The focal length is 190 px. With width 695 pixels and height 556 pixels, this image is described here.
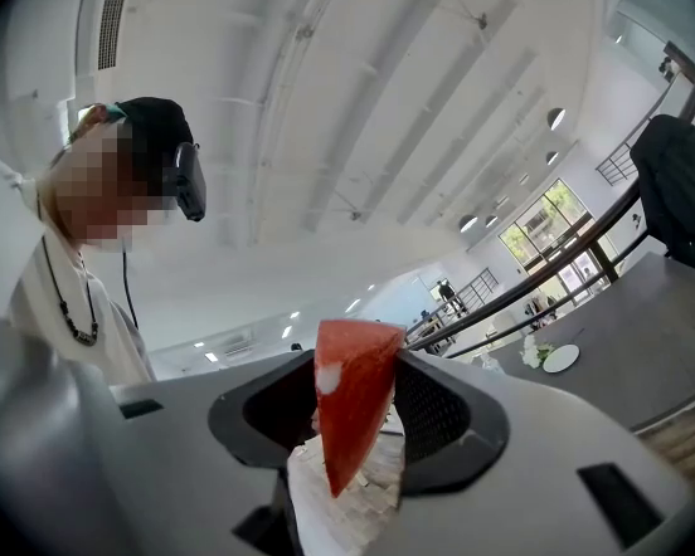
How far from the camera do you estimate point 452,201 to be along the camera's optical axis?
3686mm

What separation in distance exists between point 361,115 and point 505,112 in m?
2.591

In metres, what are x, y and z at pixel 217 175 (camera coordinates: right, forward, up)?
(-1.253, 1.480, 0.944)

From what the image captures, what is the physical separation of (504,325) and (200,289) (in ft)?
20.752

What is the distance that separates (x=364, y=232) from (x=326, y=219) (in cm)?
91.2

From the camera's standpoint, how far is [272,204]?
6.838 feet

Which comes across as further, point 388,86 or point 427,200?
point 427,200

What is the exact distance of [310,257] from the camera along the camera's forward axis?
2848mm

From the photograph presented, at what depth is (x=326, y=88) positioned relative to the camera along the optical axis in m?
1.228

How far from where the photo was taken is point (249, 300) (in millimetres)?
2318

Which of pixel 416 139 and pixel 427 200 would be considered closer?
pixel 416 139

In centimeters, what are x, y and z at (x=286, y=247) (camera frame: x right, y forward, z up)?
(-90.1, 273.0, 44.5)

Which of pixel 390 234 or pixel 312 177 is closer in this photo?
pixel 312 177

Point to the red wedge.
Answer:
[353, 405]

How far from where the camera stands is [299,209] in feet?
7.689

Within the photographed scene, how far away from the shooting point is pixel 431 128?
201.5 centimetres

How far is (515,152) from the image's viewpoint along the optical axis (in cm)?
268.4

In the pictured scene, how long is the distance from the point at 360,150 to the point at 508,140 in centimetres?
305.5
